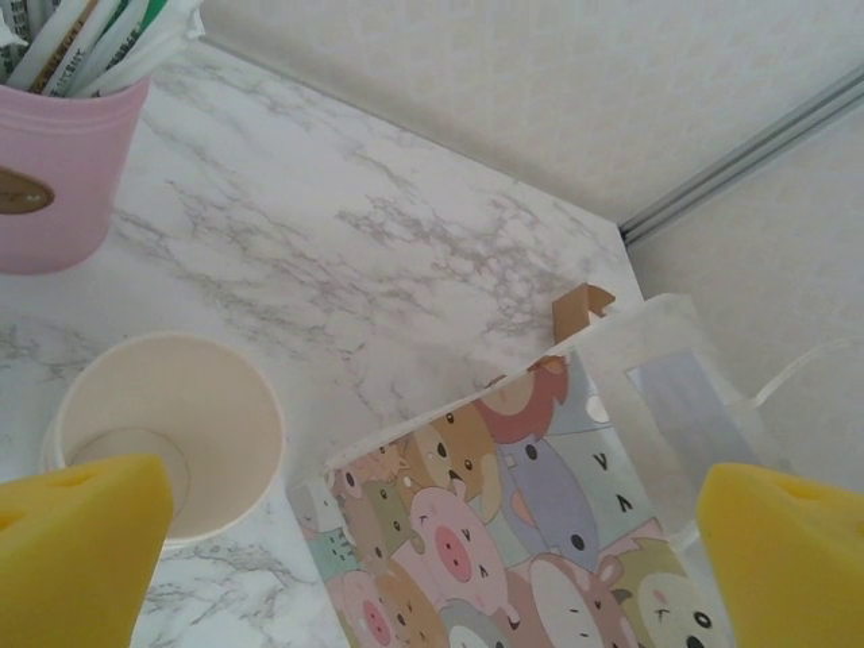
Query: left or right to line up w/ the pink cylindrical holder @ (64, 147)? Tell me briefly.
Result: Left!
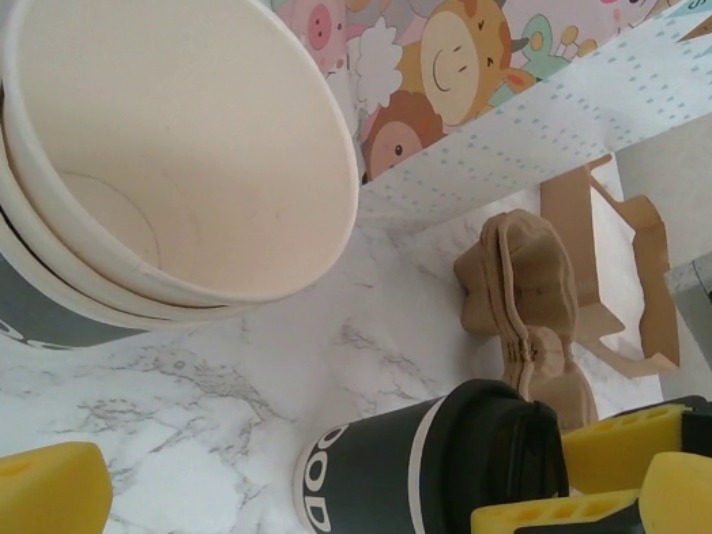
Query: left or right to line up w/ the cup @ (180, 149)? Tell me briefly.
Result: Left!
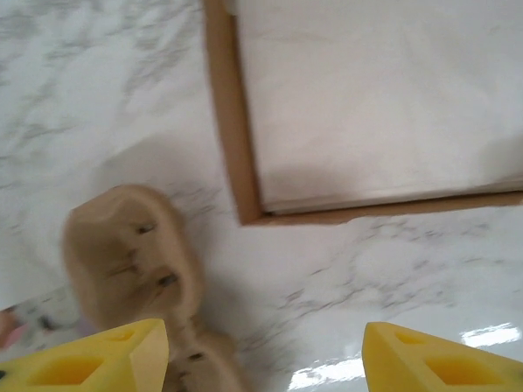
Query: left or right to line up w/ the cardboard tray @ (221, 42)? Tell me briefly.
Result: Left!
